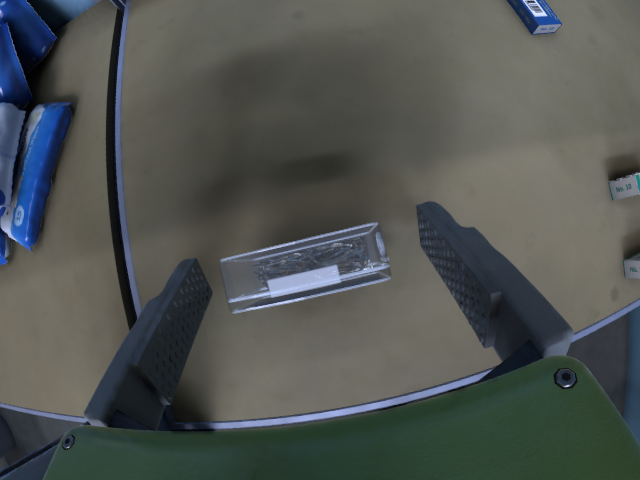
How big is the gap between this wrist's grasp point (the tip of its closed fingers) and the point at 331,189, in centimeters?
4.6

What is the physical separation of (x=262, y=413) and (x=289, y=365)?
0.125 ft

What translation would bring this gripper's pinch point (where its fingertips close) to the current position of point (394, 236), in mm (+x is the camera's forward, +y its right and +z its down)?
(25, 47, -8)

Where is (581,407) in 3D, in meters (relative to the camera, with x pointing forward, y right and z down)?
(0.030, 0.038, 0.024)

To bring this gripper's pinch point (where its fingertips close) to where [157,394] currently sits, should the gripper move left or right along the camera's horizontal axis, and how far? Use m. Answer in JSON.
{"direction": "left", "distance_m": 0.049}

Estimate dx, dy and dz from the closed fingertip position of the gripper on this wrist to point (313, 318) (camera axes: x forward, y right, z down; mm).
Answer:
(26, 2, 38)

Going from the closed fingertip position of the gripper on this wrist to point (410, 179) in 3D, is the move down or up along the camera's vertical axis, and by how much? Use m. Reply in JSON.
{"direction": "up", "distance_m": 0.040}

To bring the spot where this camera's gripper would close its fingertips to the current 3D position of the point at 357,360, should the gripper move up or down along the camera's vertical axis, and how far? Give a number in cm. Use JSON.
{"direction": "down", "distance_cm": 6.2}

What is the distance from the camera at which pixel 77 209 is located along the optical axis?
0.191m

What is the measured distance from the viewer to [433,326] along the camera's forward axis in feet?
0.545

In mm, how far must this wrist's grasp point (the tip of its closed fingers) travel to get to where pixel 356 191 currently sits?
50

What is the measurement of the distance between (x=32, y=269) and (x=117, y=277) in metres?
0.111

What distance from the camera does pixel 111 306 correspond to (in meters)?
0.184

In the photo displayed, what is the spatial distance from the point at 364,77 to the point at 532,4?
0.157 meters

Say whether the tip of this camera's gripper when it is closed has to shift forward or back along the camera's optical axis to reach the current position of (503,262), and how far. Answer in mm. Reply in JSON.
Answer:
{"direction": "back", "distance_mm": 62}

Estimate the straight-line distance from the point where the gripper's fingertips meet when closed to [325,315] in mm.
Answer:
45

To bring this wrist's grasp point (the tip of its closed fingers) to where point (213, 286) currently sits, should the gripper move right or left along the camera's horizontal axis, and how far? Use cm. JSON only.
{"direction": "left", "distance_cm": 5.7}

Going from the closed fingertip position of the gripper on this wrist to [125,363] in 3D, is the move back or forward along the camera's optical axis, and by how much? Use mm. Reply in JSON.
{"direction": "back", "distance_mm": 64}

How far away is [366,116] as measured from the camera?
17.6cm

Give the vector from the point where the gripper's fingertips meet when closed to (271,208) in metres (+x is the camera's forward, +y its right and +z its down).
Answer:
(0.032, -0.022, -0.023)
